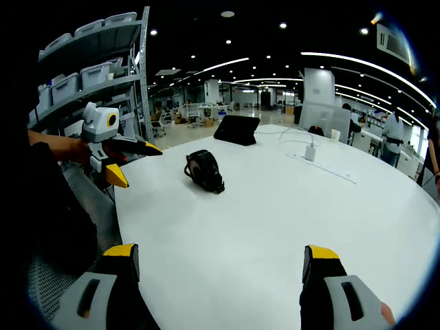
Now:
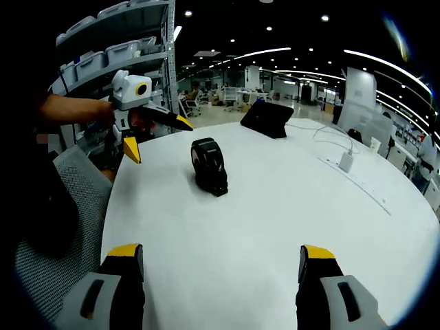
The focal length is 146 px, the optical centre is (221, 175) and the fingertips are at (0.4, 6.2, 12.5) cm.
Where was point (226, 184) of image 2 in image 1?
[222, 183]
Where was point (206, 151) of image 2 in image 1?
[205, 159]
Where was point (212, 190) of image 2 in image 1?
[212, 189]
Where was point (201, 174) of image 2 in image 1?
[202, 179]
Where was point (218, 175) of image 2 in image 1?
[215, 177]
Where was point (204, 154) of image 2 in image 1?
[203, 162]
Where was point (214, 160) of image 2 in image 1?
[212, 165]
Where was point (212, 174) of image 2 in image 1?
[210, 177]
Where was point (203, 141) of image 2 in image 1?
[199, 152]
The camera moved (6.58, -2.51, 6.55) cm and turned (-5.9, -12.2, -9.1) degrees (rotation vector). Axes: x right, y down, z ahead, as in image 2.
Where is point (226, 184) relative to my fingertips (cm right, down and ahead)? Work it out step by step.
In image 1: (222, 183)
Lens distortion: small
Corrected for the turn = (222, 183) rotated by (5.9, 12.2, 9.1) degrees = (253, 171)
Parallax in x = 253 − 226 = 27 px
Pixels from centre = 253 − 221 = 32 px
Depth = (focal length × move right − pixels from centre × move ahead) ÷ parallax = (146 × 6.58 − 32 × 6.55) ÷ 27 = (960.68 − 209.6) ÷ 27 = 751.08 ÷ 27 = 27.8 cm
Right of the camera = (x − centre x) × depth ÷ focal length = (226 − 221) × 27.8 ÷ 146 = 1.0 cm
Down from the camera = (y − centre y) × depth ÷ focal length = (184 − 175) × 27.8 ÷ 146 = 1.7 cm
Offset = (right, down, depth) − fingertips = (1.0, 1.7, 27.8) − (0.4, 6.2, 12.5) = (0.6, -4.5, 15.3) cm
Between the fingers? no
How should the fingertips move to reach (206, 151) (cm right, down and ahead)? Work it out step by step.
In image 1: (205, 159)
Lens distortion: small
Corrected for the turn = (205, 159) rotated by (5.9, 12.2, 9.1) degrees = (240, 144)
Parallax in x = 240 − 206 = 34 px
Pixels from centre = 240 − 221 = 19 px
Depth = (focal length × move right − pixels from centre × move ahead) ÷ parallax = (146 × 6.58 − 19 × 6.55) ÷ 34 = (960.68 − 124.45) ÷ 34 = 836.23 ÷ 34 = 24.6 cm
Right of the camera = (x − centre x) × depth ÷ focal length = (206 − 221) × 24.6 ÷ 146 = -2.5 cm
Down from the camera = (y − centre y) × depth ÷ focal length = (151 − 175) × 24.6 ÷ 146 = -4.0 cm
Offset = (right, down, depth) − fingertips = (-2.5, -4.0, 24.6) − (0.4, 6.2, 12.5) = (-2.9, -10.2, 12.1) cm
Between the fingers? no
